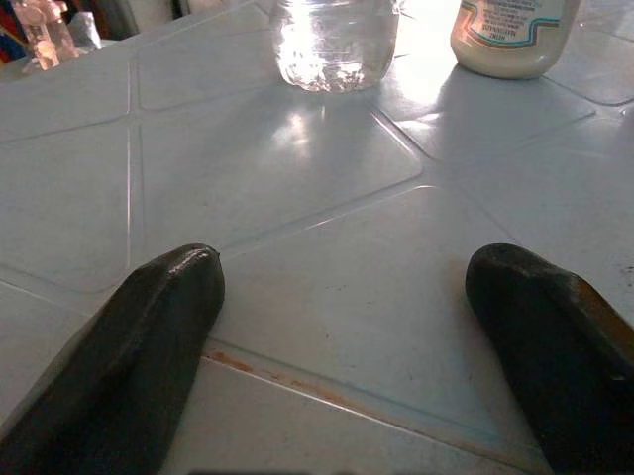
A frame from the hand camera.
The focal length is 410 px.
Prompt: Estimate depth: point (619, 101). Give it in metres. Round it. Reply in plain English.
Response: The distance from the camera to point (619, 101) is 0.18 metres.

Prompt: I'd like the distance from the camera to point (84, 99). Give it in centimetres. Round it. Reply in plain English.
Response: Looking through the camera, point (84, 99) is about 20 centimetres away.

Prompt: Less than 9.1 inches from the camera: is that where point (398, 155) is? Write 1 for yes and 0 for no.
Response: 1

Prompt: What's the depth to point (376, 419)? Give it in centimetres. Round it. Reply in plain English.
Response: Along the camera's viewing axis, point (376, 419) is 8 centimetres out.

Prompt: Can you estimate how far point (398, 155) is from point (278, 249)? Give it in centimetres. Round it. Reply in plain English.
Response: In the real scene, point (278, 249) and point (398, 155) are separated by 7 centimetres, point to point.

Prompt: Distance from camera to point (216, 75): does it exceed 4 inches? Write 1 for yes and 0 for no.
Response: 1

